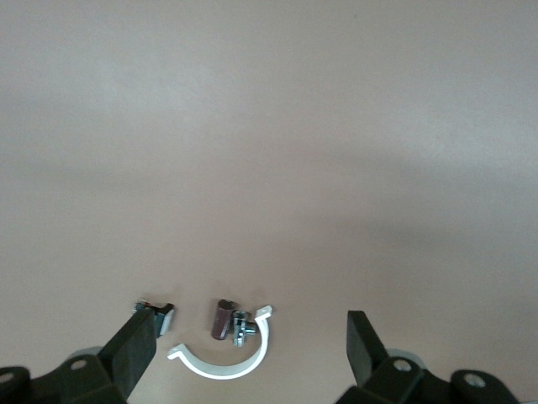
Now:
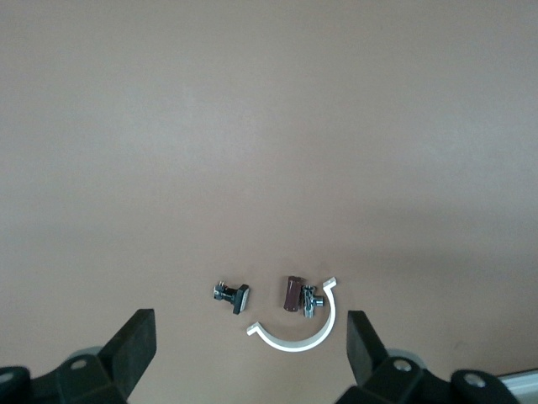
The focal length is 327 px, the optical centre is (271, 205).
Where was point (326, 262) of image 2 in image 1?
[263, 288]
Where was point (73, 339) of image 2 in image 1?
out of view
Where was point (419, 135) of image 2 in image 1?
[384, 156]
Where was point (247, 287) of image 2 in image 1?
[172, 307]
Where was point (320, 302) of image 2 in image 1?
[252, 331]
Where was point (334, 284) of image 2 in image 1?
[268, 314]
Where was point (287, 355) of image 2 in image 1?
[212, 383]
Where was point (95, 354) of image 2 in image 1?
on the gripper
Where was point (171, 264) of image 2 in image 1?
[84, 275]
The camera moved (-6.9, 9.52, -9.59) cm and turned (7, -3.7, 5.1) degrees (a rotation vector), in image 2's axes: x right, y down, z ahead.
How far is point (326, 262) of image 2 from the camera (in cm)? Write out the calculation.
Match in image 1: (263, 288)
Lens distortion: small
With the camera's turn undone = (263, 288) rotated by (-7, 3.7, -5.1) degrees = (294, 332)
Shift in y = 332 - 262 = 70 px
Pixels from centre = 332 - 205 = 127 px
Depth = (focal length × move down - pixels from centre × move ahead) / shift = (327 × 9.52 - 127 × (-9.59)) / 70 = (3113.04 - (-1217.93)) / 70 = 4330.97 / 70 = 61.9 cm
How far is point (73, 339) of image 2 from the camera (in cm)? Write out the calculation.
Match in image 1: out of view, so can't triangulate
Estimated depth ≈ 67.8 cm
